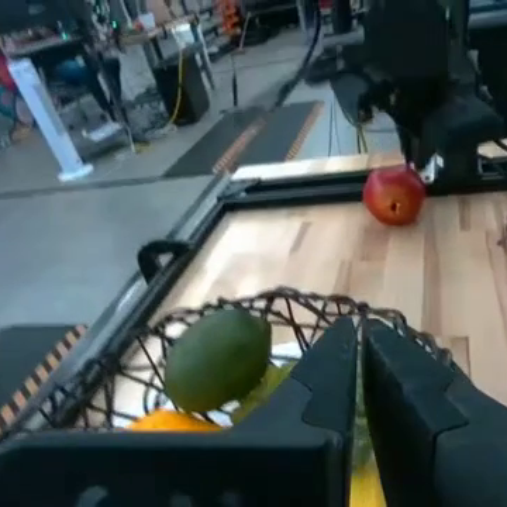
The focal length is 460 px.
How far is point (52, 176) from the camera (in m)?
3.88
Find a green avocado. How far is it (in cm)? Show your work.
Position in the image: (217, 361)
Edges: (166, 360), (266, 360)
Size in the image = 266 - 166 = 100 px
Real size ≈ 6.9 cm
Depth = focal length * real size / size in the image = 460 * 6.9 / 100 = 31.7 cm
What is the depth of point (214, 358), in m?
0.31
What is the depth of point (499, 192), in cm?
62.0
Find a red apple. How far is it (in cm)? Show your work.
Position in the image: (395, 188)
Edges: (364, 195), (426, 195)
Size in the image = 426 - 364 = 62 px
Real size ≈ 7.8 cm
Depth = focal length * real size / size in the image = 460 * 7.8 / 62 = 57.9 cm
